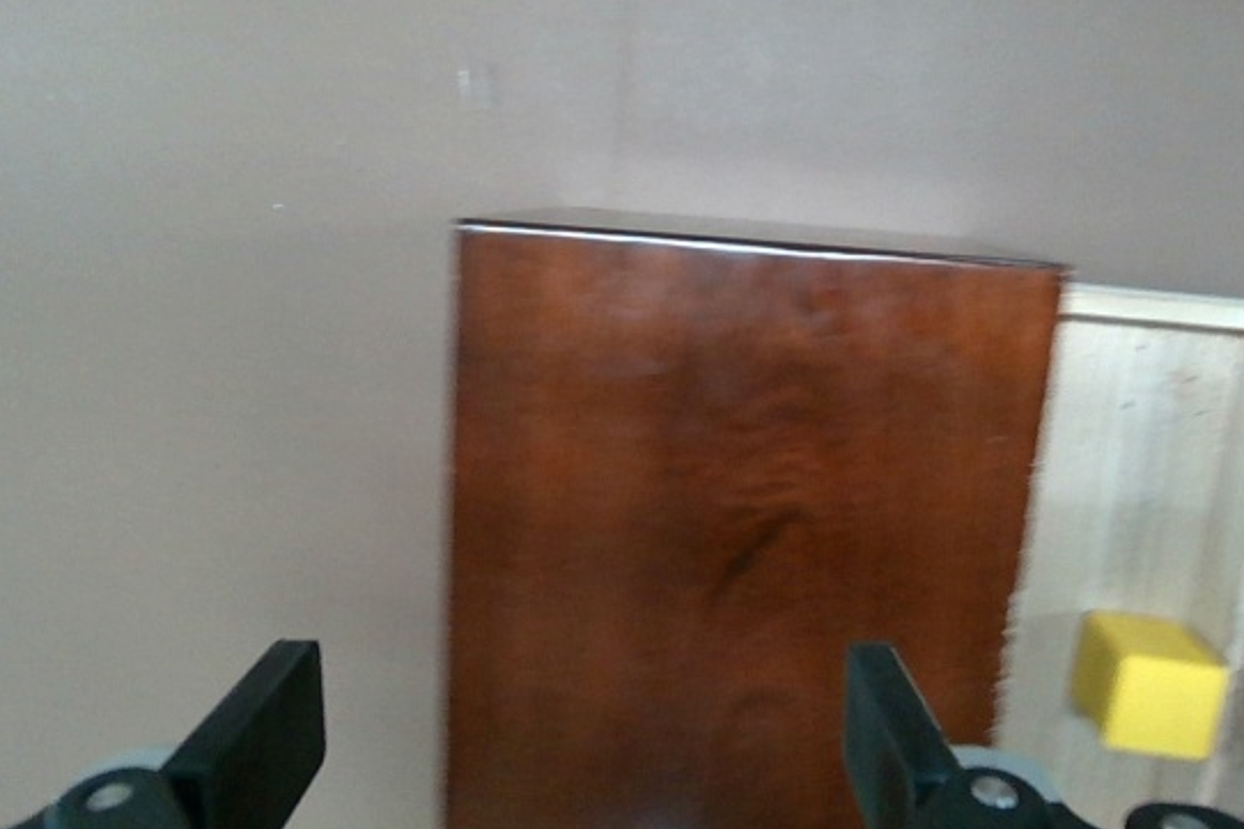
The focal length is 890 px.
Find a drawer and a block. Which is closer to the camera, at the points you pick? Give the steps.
Drawer: at (1148, 469), depth ~ 47.8 cm
Block: at (1153, 685), depth ~ 42.3 cm
Compare the depths: 42.3 < 47.8
Answer: block
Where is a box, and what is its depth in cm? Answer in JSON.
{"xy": [747, 469], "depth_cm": 38.9}
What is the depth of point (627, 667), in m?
0.411
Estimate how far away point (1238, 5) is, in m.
0.516
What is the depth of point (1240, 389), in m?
0.461
